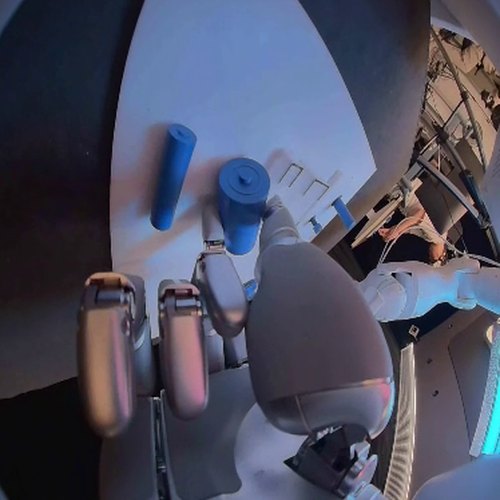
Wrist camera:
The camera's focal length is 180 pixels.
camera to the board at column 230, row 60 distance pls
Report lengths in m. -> I'd say 0.064 m.
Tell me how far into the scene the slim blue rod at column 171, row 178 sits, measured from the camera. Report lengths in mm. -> That's 80 mm.
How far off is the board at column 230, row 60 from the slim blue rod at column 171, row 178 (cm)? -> Looks like 5.4 cm.
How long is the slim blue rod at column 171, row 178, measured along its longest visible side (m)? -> Estimated 0.050 m.
